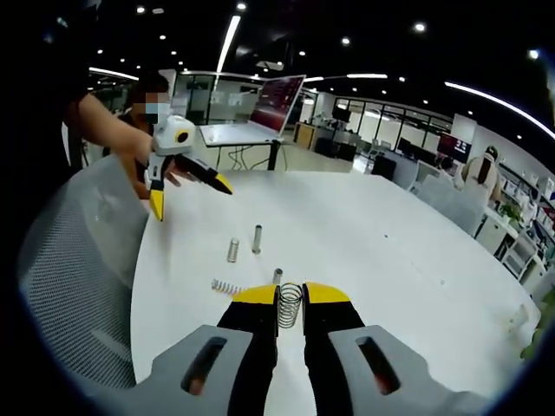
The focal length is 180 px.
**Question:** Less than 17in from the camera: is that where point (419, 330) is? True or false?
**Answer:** True

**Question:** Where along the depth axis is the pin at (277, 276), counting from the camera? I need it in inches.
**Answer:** 9.1in

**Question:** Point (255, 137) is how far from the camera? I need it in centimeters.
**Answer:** 59.7cm

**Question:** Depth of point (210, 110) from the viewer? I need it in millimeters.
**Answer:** 4659mm

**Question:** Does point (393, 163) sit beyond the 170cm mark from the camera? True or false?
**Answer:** True

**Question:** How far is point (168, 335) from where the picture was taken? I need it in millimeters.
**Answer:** 157mm

